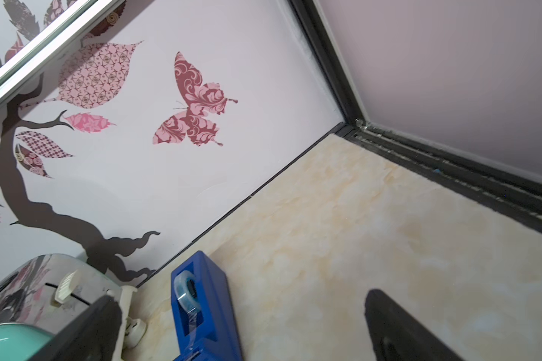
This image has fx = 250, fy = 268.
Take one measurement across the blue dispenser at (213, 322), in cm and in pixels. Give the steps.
Actual size ≈ 7.3 cm
Edge pixels: (176, 330), (234, 319)
Size in pixels = √((234 − 176)² + (330 − 319)²) = 59 px
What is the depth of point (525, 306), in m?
0.197
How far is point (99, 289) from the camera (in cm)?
44.2
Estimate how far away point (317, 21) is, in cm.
47.0
